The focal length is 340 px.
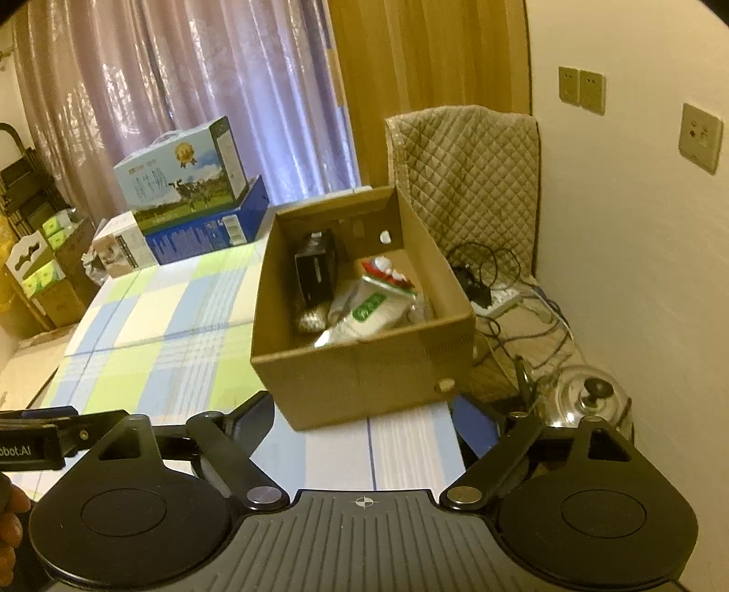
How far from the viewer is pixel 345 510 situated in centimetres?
5.4

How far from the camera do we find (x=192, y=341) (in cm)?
54.6

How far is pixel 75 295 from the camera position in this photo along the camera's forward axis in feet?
3.588

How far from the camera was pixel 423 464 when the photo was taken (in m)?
0.335

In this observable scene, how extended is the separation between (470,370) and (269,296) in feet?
0.842

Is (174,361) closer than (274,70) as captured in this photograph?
Yes

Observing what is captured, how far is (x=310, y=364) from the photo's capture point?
1.026 ft

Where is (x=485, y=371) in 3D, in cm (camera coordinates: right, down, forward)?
(29.2, 13.4, 77.4)

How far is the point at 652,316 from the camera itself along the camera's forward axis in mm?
494

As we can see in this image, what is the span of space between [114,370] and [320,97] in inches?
55.55

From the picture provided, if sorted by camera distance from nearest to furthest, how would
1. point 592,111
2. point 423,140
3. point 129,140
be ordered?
point 592,111 → point 423,140 → point 129,140

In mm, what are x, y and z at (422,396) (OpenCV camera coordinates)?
(66, 91, 372)

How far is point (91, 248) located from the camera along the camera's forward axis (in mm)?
1129

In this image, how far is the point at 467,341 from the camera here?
322 mm

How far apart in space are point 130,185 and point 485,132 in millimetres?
876

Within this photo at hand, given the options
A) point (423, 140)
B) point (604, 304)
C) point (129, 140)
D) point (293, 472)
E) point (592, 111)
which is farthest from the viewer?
point (129, 140)

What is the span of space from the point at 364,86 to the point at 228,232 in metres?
0.485

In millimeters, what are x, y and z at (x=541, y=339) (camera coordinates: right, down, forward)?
(472, 62, 817)

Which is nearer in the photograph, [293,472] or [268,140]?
[293,472]

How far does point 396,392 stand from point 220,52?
5.599 feet

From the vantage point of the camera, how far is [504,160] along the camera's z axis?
0.785m

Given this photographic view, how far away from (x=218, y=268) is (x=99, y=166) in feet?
5.151

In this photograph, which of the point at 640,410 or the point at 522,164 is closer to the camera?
the point at 640,410
